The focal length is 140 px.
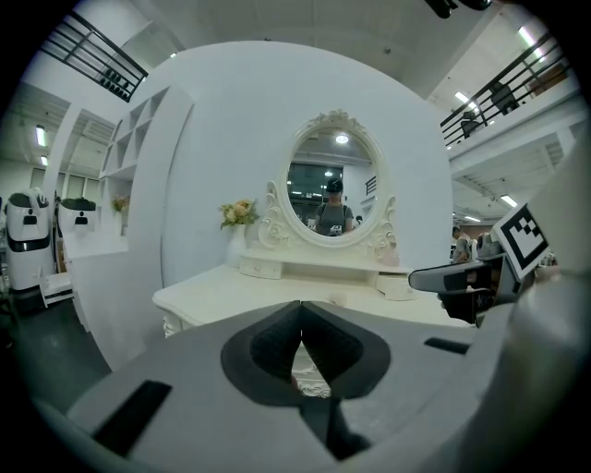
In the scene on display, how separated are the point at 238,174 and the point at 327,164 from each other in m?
0.454

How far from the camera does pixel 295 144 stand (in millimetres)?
601

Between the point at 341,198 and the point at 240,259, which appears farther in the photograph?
the point at 341,198

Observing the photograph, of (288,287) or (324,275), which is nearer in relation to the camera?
(288,287)

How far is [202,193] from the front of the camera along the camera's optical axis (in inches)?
26.94

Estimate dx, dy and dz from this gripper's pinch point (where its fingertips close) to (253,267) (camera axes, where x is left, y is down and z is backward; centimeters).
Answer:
(17.7, 7.3, -40.7)

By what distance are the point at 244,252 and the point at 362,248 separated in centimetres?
52.0

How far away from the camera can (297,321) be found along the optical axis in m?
0.095

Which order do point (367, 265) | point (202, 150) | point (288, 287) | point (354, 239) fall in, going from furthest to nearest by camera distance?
point (202, 150), point (354, 239), point (367, 265), point (288, 287)

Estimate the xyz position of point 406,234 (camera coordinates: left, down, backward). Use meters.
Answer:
(-0.551, -0.002, -0.597)

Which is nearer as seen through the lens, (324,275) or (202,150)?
(324,275)

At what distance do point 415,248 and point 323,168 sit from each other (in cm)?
62.3

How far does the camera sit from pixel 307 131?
596mm

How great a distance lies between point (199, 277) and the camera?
0.427m

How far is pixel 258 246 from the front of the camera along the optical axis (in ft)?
2.083

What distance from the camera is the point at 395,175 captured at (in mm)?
589

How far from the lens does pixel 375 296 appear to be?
43.3 centimetres

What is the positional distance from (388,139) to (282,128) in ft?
1.872

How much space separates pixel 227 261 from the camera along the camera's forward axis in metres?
0.602

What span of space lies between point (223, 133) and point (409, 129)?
1.097 metres

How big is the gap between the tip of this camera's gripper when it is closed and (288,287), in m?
0.379

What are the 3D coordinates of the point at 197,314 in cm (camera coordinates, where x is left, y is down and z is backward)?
(22.1, 17.7, -24.4)

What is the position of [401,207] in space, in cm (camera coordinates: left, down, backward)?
(-51.6, -13.6, -59.4)

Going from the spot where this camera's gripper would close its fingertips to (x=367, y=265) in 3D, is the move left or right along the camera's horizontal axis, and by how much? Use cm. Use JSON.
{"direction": "right", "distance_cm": 27.9}

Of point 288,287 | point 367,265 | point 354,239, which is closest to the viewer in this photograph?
point 288,287

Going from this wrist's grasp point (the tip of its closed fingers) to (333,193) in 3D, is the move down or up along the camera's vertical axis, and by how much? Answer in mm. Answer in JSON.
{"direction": "up", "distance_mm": 250}

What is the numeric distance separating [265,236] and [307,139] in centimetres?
52.9
